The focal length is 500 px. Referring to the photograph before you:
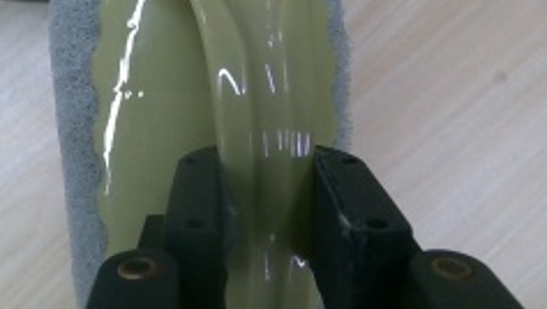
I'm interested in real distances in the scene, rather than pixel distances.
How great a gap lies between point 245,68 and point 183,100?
1.8 cm

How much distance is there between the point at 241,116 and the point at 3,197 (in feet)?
0.53

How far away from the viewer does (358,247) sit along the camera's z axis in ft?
0.26

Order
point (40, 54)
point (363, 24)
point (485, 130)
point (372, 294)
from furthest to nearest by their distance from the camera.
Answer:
point (485, 130)
point (363, 24)
point (40, 54)
point (372, 294)

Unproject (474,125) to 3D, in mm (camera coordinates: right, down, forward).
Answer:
(96, -14, 254)

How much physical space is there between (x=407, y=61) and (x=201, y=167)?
0.570 feet

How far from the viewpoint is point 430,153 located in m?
0.25

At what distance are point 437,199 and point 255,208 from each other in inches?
6.97

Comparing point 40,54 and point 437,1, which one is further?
point 437,1

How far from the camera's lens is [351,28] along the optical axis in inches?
9.25

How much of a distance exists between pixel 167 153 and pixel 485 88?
0.637 ft

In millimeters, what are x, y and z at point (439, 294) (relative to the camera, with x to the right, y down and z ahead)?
(22, 19, 69)

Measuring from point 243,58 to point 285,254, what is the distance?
4.1cm

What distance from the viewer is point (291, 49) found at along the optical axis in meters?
0.10

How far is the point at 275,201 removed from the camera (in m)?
0.10

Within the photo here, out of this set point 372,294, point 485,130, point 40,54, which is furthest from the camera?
point 485,130

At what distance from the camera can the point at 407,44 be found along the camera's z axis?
0.24 metres

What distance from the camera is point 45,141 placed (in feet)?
0.69

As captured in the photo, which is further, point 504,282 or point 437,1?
point 504,282

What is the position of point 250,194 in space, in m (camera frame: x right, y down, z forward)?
(-0.005, 0.008, 0.098)

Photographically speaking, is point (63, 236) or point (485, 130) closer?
point (63, 236)

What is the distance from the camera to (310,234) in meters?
0.11

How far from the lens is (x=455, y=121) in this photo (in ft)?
0.83
